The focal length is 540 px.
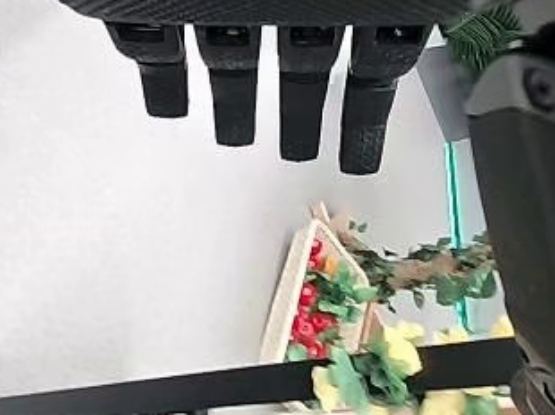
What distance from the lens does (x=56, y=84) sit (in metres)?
0.803

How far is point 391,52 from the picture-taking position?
0.118m

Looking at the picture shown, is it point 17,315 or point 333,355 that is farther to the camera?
point 17,315

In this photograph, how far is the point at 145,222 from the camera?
0.900 meters

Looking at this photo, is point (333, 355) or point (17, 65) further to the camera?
point (17, 65)

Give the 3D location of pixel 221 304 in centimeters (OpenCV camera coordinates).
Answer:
(-10.5, 18.1, 102.6)

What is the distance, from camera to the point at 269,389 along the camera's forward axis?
0.368 meters

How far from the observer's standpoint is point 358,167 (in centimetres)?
17.4

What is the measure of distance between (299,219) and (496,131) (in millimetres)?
1323

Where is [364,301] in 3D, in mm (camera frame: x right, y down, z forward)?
(187, 197, 1176)

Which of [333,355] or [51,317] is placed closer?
[333,355]

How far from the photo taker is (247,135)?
183mm

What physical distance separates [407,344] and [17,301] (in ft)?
1.718

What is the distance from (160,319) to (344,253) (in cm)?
49.8

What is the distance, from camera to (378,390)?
1.129ft

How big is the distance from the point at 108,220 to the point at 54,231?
0.102m

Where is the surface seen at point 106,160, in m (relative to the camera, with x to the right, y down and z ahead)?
(-0.273, -0.078, 0.856)

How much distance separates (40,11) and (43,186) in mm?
282

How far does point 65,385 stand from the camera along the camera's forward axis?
2.297 ft

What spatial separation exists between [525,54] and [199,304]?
94.3 cm

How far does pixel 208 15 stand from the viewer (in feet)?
0.280
